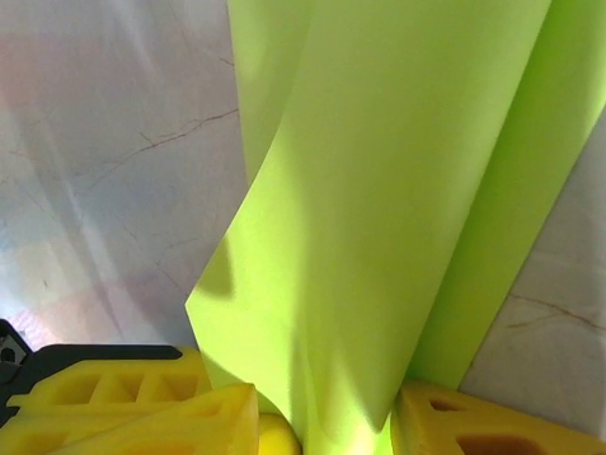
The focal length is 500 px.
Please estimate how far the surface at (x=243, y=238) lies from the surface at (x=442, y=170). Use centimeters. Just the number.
4.4
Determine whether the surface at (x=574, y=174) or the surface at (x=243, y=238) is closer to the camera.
surface at (x=574, y=174)
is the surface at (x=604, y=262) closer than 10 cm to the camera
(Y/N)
Y
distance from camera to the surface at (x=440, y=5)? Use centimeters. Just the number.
6.0
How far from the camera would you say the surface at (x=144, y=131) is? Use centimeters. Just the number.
13.9
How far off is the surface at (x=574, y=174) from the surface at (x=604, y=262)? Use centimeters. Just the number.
1.2
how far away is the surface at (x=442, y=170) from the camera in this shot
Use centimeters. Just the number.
6.7
